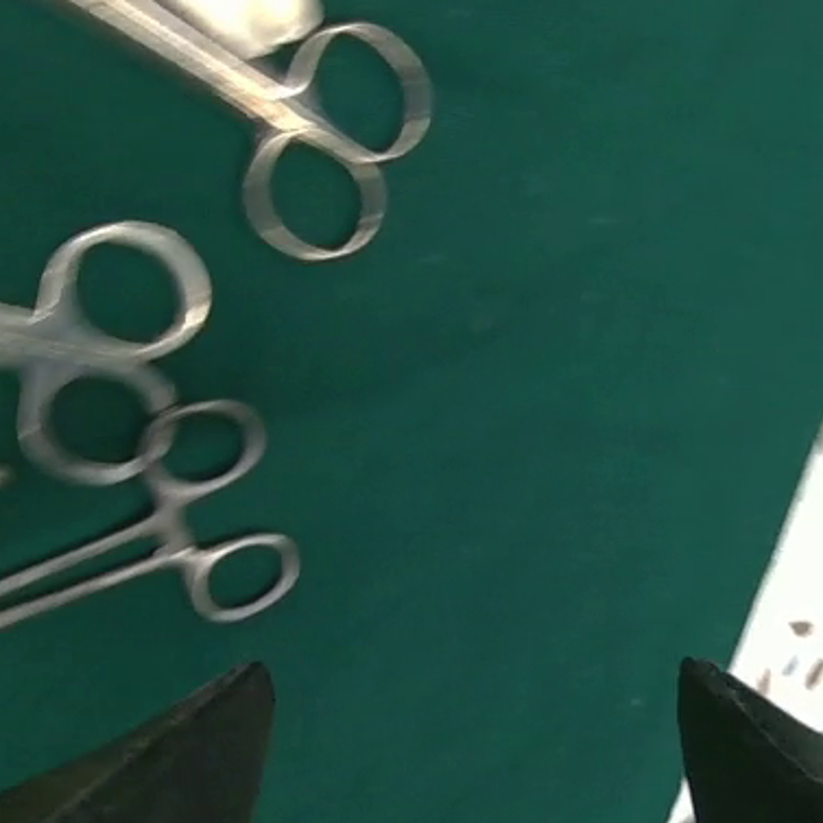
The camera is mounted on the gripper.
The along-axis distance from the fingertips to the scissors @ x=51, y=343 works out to 57 mm.
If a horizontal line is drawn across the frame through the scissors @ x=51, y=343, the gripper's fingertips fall below it.
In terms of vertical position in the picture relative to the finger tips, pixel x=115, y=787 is further down.
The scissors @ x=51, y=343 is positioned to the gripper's left.
